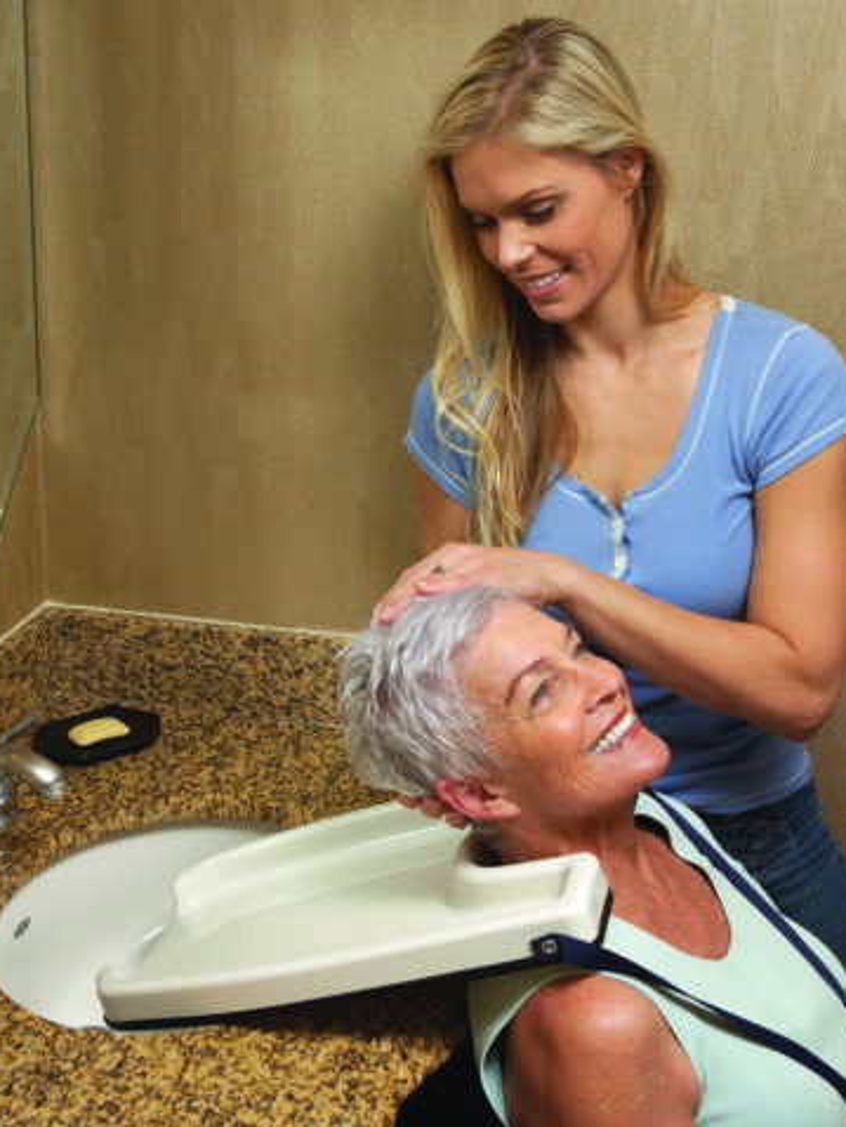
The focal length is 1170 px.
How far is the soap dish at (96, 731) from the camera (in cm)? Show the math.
Edges: (33, 749), (159, 715)
Physical span ≈ 19.7 cm
Apparent span = sqrt((159 - 33)^2 + (749 - 715)^2) = 131 px
Distance = focal length * physical span / apparent span = 1170 * 19.7 / 131 = 175.9 cm
